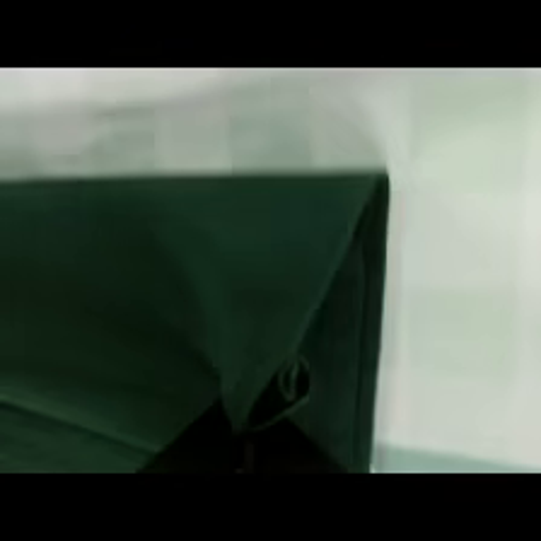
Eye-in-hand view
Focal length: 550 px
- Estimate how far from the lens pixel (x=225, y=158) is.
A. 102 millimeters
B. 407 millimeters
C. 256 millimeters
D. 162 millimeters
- C. 256 millimeters
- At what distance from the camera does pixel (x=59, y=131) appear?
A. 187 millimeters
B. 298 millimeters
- B. 298 millimeters
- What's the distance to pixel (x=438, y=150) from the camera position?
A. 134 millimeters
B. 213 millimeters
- B. 213 millimeters
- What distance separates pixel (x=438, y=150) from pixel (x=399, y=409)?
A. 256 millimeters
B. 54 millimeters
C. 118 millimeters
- C. 118 millimeters
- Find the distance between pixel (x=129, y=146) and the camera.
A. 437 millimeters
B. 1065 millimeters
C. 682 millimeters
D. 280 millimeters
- D. 280 millimeters
